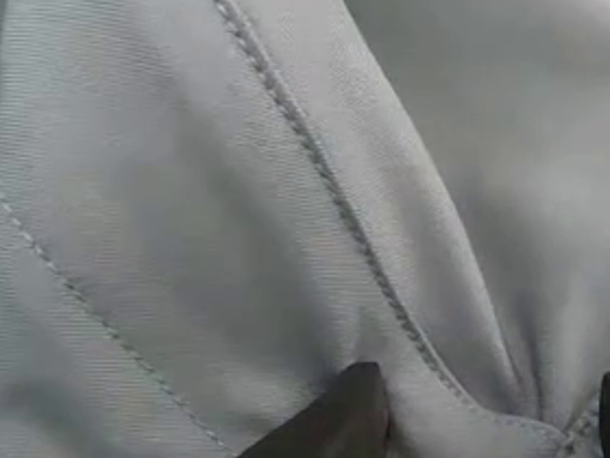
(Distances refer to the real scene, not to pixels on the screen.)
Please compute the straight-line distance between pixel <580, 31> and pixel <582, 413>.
5.8 centimetres
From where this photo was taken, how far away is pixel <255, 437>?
10.1 centimetres
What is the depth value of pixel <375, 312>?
9.8 centimetres
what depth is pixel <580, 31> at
10.5 centimetres
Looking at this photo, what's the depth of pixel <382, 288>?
9.8 centimetres
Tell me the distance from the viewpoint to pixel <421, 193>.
9.9 centimetres
